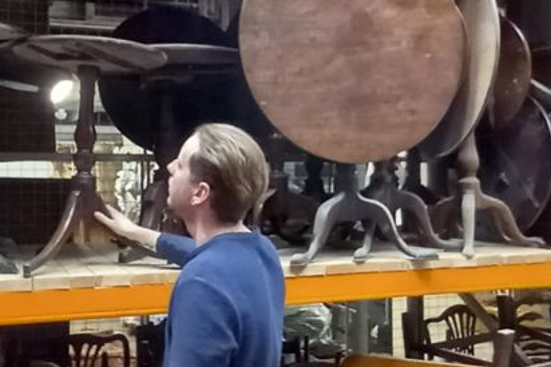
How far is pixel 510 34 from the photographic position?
201cm

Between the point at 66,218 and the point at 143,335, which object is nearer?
the point at 66,218

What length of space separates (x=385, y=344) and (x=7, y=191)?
1.78 metres

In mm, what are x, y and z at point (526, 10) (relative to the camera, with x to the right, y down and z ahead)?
(795, -553, 2334)

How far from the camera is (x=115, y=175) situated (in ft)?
8.56

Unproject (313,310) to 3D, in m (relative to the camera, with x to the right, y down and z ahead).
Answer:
(0.18, 0.62, 3.51)

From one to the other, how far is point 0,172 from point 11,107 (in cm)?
25

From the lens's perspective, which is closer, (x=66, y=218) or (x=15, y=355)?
(x=66, y=218)

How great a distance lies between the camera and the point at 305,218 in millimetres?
1952

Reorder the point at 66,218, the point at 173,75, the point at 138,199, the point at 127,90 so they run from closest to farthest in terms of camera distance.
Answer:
the point at 66,218
the point at 173,75
the point at 127,90
the point at 138,199

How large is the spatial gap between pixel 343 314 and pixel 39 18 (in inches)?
78.7

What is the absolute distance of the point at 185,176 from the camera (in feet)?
3.82

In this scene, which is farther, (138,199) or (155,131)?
(138,199)

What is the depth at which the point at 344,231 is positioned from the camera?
2098 millimetres

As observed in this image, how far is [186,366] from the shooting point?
1.04m

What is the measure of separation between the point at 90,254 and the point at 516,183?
1219 millimetres

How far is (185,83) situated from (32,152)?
0.69m

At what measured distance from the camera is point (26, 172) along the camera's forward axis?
239 centimetres

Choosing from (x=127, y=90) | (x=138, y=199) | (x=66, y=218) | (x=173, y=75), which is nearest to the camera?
(x=66, y=218)

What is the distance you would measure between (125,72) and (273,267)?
73cm

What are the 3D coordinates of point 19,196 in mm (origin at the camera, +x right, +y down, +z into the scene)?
(-808, 42, 2219)

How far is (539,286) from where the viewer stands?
1887 mm

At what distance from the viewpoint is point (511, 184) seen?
7.01ft
